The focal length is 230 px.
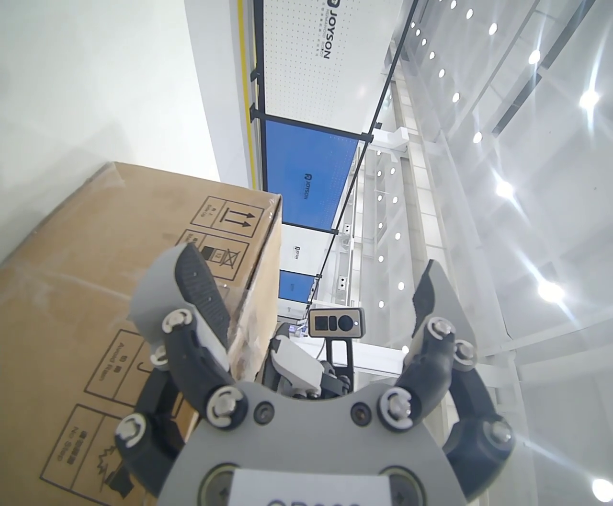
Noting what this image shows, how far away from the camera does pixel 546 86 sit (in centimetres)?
409.3

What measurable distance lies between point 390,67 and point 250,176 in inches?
62.26

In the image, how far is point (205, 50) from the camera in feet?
3.98

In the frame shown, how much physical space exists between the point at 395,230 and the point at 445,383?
25.094 ft

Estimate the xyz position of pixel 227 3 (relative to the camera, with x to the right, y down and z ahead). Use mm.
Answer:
(-520, -1503, 1262)

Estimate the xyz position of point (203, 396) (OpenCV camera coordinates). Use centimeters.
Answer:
(-3.1, 4.0, 6.2)

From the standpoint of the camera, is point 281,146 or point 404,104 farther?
point 404,104

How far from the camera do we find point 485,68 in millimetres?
5180

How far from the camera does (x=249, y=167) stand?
2354 millimetres

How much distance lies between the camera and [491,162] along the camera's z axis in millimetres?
5311

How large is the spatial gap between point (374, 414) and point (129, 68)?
0.31 meters

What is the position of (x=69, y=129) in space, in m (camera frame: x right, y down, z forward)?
(-0.185, -0.094, 0.159)

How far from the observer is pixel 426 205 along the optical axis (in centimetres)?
644.1

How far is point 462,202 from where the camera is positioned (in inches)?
231.57

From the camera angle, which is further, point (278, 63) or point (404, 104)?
point (404, 104)

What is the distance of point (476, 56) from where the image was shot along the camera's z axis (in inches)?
214.06

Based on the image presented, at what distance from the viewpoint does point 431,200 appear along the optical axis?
6.51 meters

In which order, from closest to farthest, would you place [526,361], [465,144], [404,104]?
[526,361] < [465,144] < [404,104]

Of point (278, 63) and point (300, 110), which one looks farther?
point (300, 110)

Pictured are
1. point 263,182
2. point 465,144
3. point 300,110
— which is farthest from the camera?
point 465,144

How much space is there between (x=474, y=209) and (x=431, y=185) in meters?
1.42

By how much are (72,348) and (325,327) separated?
217 millimetres

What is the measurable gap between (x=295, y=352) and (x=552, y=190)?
6.23 metres
